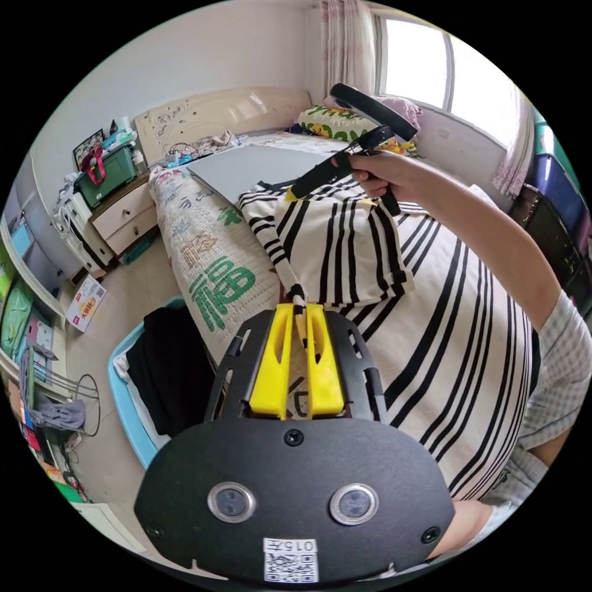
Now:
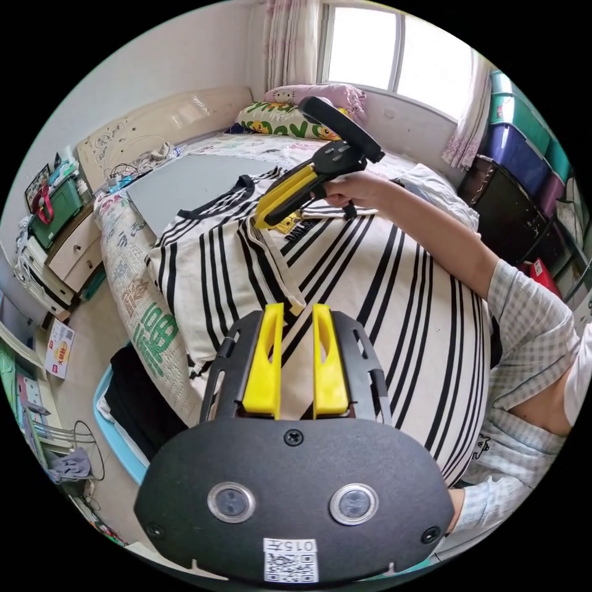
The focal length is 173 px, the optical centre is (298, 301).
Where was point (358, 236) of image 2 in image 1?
[430, 234]
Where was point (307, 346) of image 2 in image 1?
[397, 315]
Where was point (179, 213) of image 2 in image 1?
[256, 185]
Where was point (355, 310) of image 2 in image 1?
[435, 293]
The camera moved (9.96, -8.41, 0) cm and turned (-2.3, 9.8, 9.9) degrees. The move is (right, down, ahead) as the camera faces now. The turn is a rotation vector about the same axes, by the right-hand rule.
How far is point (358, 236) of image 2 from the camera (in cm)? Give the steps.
Same point in image 1: (430, 234)
Lens distortion: too large to triangulate
Depth by eye ≈ 41.3 cm
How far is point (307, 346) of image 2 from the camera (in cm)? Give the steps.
Same point in image 1: (397, 315)
Lens distortion: too large to triangulate
Depth by eye ≈ 27.4 cm
